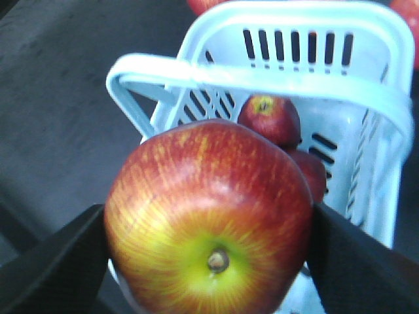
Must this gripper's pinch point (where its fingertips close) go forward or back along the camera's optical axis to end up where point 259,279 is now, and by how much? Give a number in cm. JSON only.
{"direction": "back", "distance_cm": 1.8}

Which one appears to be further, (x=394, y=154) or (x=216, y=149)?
(x=394, y=154)

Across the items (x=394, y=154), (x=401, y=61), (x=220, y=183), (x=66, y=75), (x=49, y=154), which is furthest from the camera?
(x=66, y=75)

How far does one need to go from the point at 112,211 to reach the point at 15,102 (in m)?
0.59

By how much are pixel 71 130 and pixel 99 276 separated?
462 mm

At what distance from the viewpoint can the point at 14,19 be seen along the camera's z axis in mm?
717

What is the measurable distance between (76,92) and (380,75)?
46.8 centimetres

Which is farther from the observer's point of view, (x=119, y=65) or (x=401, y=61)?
(x=401, y=61)

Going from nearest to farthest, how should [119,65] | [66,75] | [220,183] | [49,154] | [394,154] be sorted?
[220,183]
[119,65]
[394,154]
[49,154]
[66,75]

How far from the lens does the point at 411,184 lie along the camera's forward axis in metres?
0.36

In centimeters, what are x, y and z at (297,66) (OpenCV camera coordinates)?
(9.7, -8.8, 35.2)

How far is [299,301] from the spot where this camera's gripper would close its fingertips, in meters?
0.26

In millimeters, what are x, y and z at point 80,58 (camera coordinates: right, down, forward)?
(-234, -167, 604)

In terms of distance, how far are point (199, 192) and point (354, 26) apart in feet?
0.85

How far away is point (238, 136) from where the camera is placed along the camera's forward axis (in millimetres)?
111

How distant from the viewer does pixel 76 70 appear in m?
0.59

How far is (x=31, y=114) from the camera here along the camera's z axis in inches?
22.42

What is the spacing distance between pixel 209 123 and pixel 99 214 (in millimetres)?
49

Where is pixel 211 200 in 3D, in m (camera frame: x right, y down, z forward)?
(0.001, 0.016, 0.098)

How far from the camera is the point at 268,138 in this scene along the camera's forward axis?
1.062 feet

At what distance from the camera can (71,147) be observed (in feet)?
1.68

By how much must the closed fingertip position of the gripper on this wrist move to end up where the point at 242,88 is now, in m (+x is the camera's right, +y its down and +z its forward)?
(0.019, -0.062, 0.056)

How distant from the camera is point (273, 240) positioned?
101mm

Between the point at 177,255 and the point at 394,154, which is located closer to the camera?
the point at 177,255

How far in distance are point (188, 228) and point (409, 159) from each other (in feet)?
1.15

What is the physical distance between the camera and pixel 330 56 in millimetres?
342

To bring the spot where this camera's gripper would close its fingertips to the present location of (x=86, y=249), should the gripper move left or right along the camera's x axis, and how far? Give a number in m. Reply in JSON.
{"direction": "left", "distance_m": 0.037}
